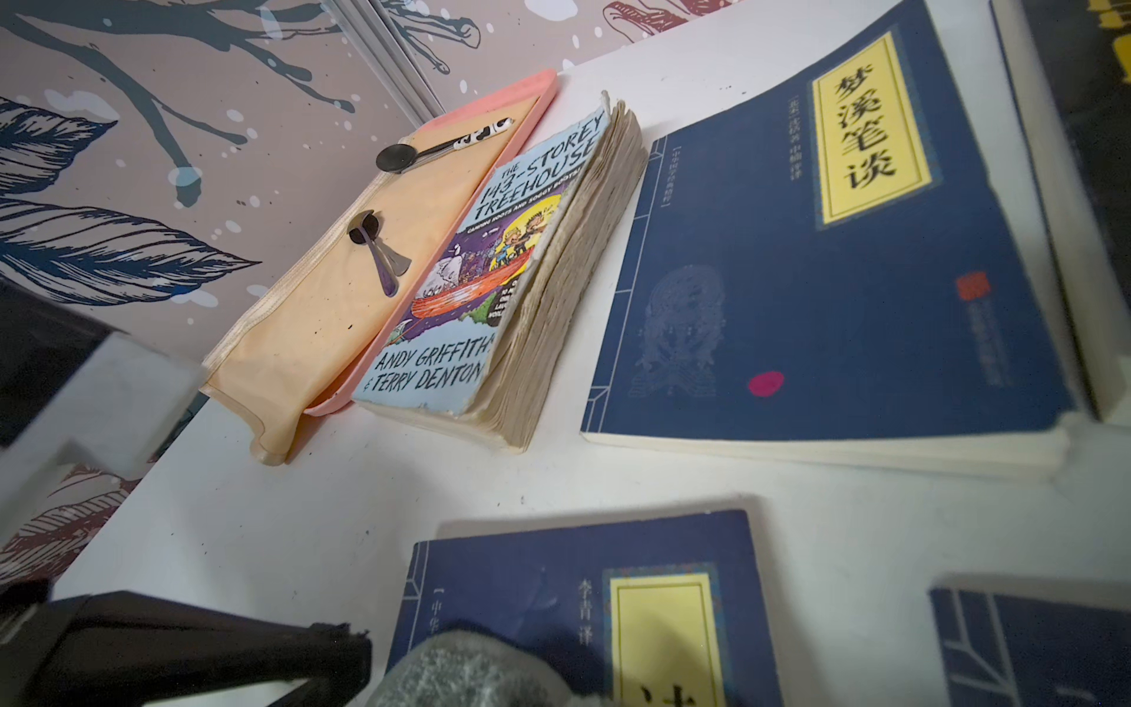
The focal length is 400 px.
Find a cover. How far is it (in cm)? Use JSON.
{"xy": [433, 362], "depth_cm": 16.2}
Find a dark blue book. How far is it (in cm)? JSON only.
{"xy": [634, 602], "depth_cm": 9.2}
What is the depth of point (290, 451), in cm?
22.9
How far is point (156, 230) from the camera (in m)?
0.417
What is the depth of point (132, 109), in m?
0.392
